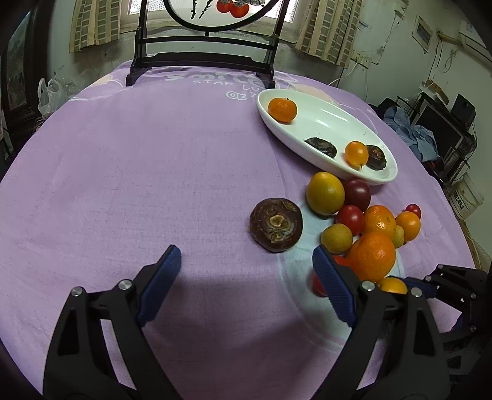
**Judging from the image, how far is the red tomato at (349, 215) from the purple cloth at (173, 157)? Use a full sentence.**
The vector from the red tomato at (349, 215) to the purple cloth at (173, 157) has a length of 17.9 cm.

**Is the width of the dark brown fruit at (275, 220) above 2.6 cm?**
yes

